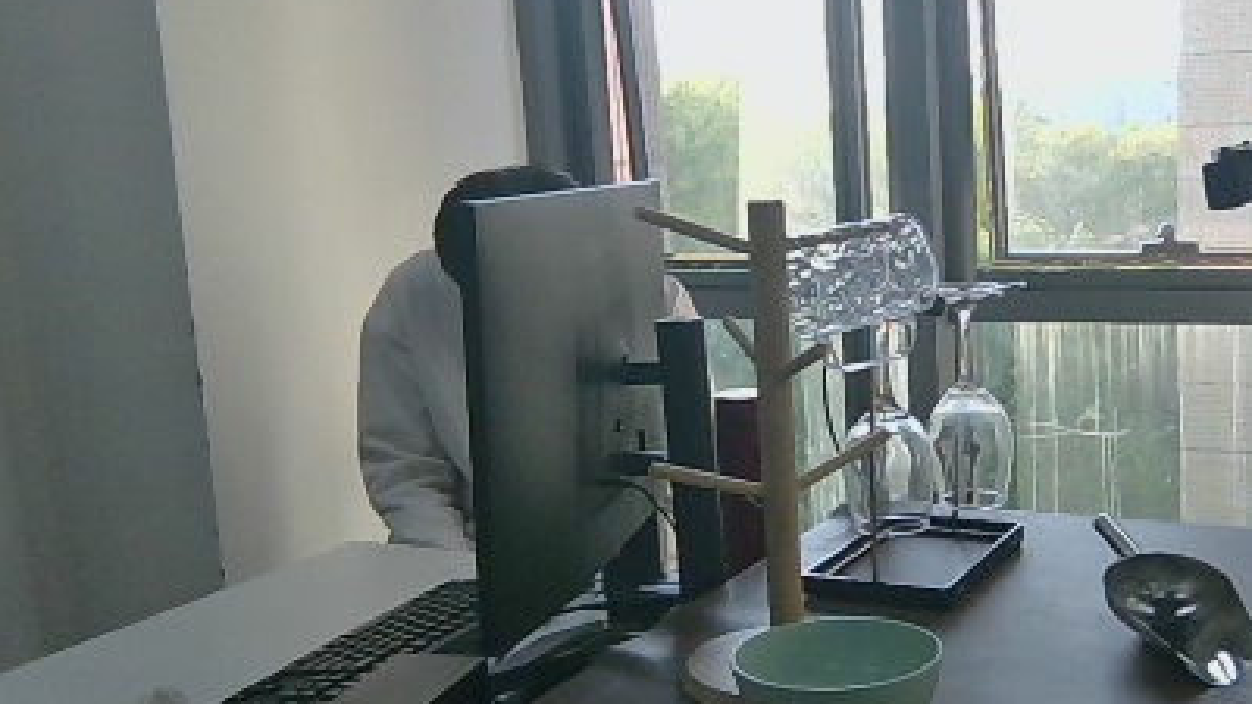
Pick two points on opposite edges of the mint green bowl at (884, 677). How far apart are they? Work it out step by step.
Real size ≈ 11.7 cm
Opposite edges: (740, 686), (934, 686)
Size in pixels = 934 - 740 = 194 px
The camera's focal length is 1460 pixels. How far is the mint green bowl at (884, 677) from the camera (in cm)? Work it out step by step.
Distance from the camera = focal length · real size / size in pixels = 1460 · 11.7 / 194 = 88.1 cm
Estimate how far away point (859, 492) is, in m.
1.340
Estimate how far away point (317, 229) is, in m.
2.503
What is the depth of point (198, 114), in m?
2.255
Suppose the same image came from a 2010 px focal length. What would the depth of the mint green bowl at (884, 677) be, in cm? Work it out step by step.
Distance from the camera = focal length · real size / size in pixels = 2010 · 11.7 / 194 = 121.2 cm
